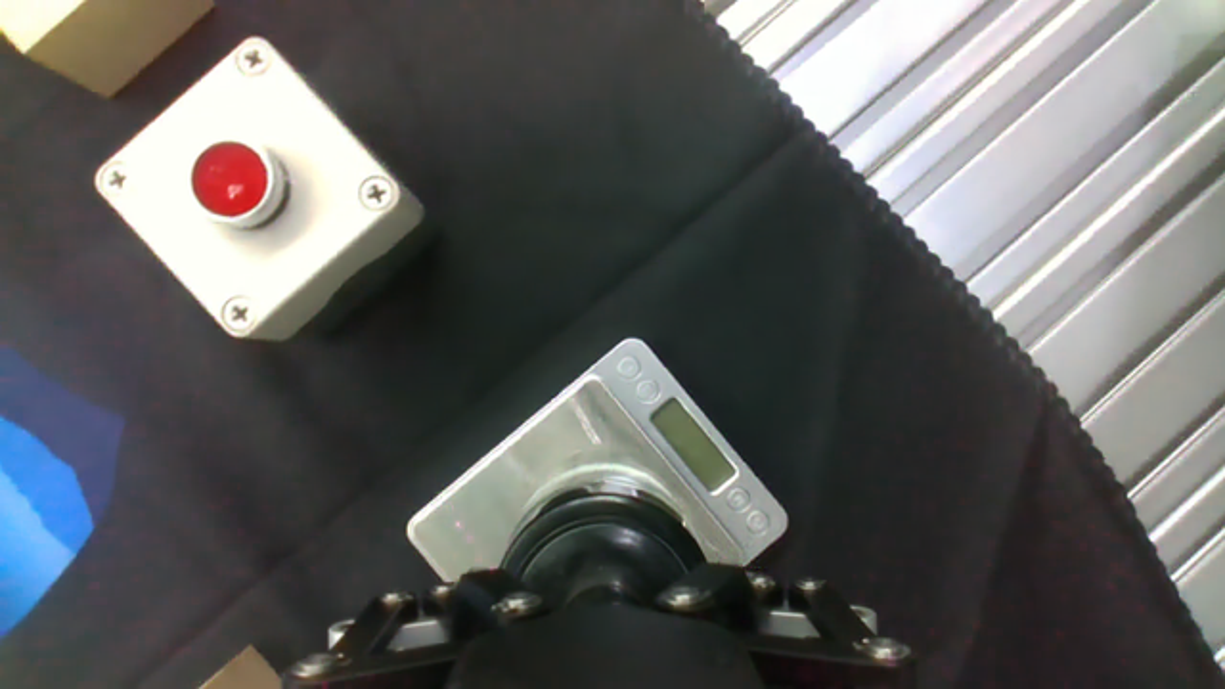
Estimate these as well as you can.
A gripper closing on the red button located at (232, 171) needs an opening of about 0.023 metres.
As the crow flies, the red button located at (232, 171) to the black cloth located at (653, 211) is 0.173 metres.
